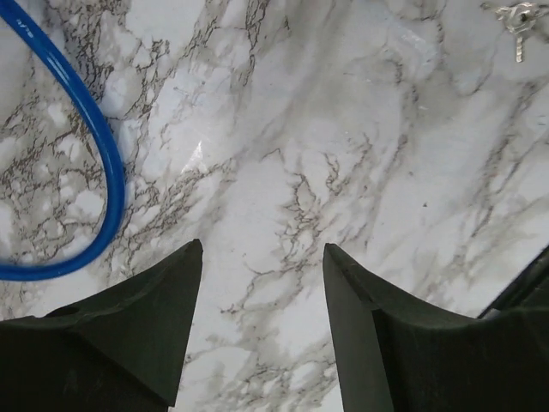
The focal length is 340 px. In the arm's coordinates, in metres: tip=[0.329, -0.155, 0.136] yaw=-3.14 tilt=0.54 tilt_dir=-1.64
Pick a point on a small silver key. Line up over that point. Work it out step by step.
Small silver key: pixel (519, 17)
Where the gripper would land: (262, 183)
Error right in the image ≈ 0.174 m
Error up in the image ≈ 0.114 m
Image right, in the arm's axes = (cos(yaw), sin(yaw)) = (cos(-3.14), sin(-3.14)) = (-1.000, -0.002)
Image up, in the arm's axes = (-sin(yaw), cos(yaw)) = (0.002, -1.000)
Move = error right × image right + error up × image up = 0.174 × (-1.000, -0.002) + 0.114 × (0.002, -1.000) = (-0.174, -0.114) m
New position = tip + move = (0.329, -0.155) + (-0.174, -0.114) = (0.155, -0.269) m
Distance to move = √((-0.174)² + (-0.114)²) = 0.208 m
Lined up before moving (within 0.02 m)? 0.208 ≥ 0.02, so no
